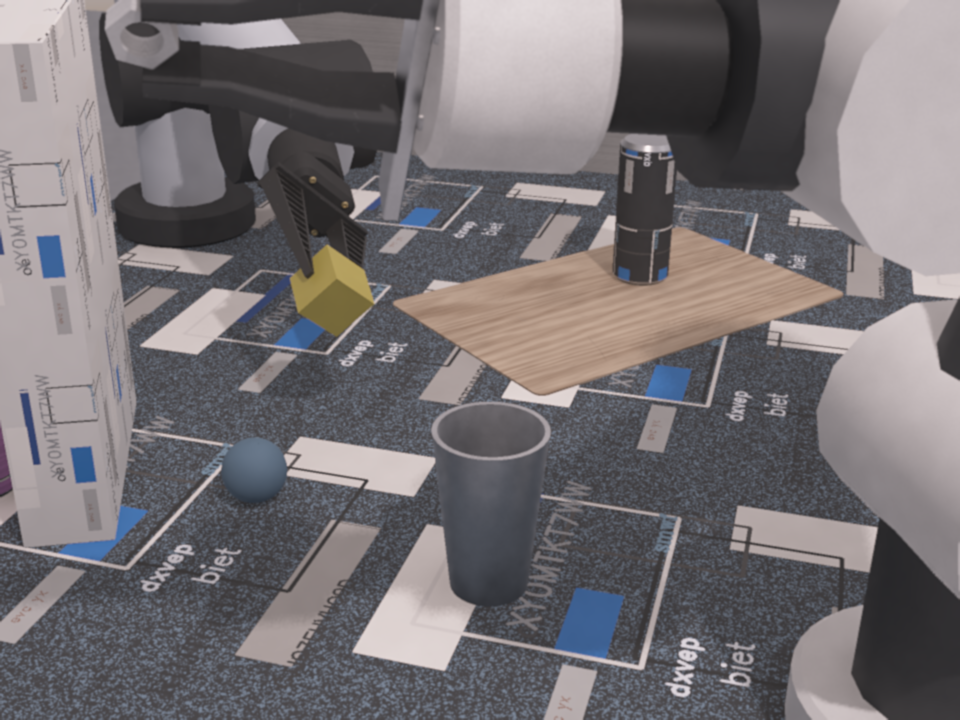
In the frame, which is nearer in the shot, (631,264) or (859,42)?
(859,42)

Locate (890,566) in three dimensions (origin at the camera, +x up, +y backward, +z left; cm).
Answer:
(-9.4, -55.2, -18.6)

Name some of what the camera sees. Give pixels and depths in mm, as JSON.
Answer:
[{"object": "block", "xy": [332, 292], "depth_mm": 824}, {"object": "cup", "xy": [490, 496], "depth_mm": 663}]

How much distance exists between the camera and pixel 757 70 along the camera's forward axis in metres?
0.381

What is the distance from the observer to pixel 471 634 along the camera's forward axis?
68.2cm

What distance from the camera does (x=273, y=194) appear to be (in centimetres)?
88.0

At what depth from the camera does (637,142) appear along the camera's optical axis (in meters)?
1.090

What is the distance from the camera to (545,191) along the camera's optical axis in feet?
4.575

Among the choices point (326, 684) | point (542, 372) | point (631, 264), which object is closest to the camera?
point (326, 684)

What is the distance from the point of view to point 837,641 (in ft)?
2.052

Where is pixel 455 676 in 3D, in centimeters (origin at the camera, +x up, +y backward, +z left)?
(-16.9, -65.1, 1.3)

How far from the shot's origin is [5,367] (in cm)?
69.9

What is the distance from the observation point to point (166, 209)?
1.220m

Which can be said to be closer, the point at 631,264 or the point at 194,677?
the point at 194,677

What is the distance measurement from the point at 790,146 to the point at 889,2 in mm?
53

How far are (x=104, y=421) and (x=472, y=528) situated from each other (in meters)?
0.246

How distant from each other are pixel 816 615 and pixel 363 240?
44.5 centimetres

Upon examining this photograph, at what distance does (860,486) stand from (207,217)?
81.8cm
